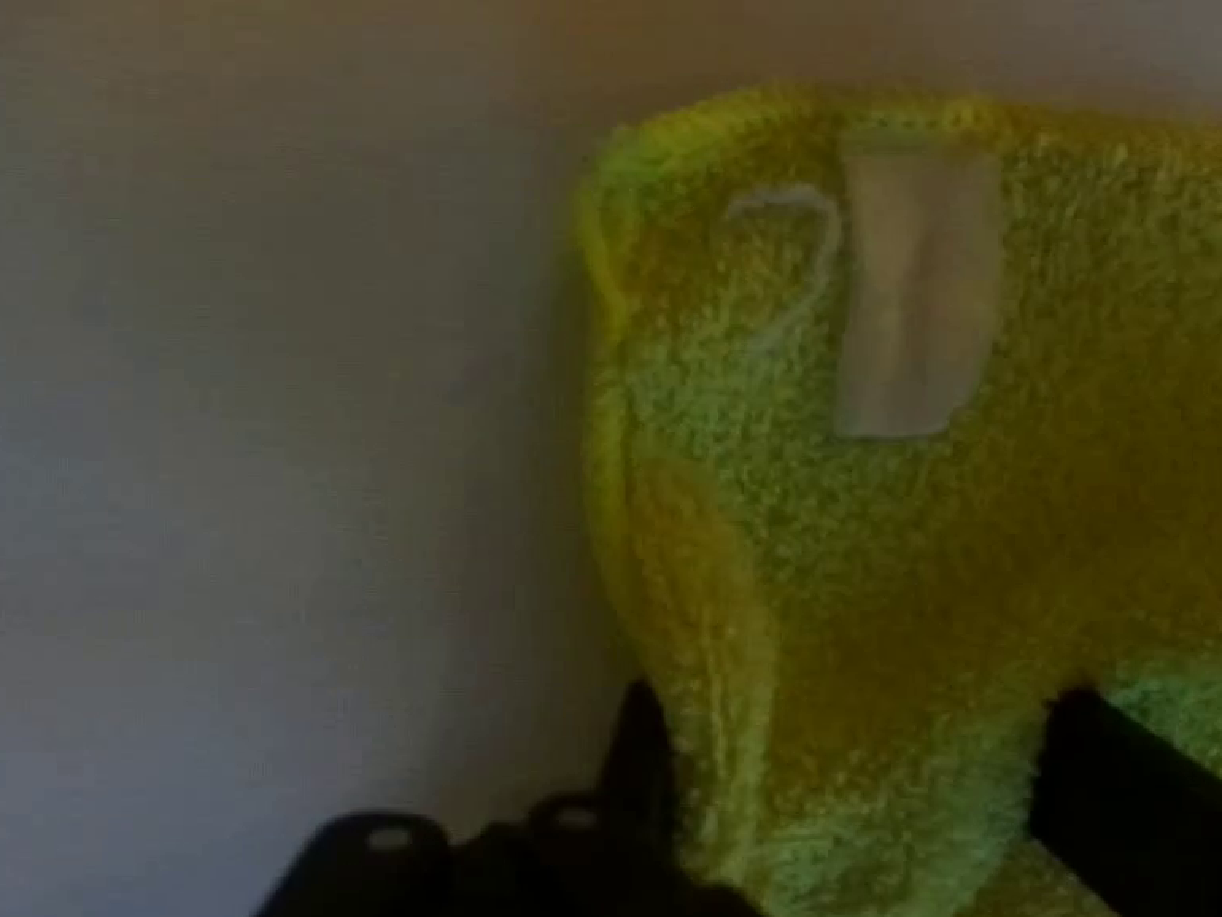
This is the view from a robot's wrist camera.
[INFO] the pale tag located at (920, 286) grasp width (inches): 0.8
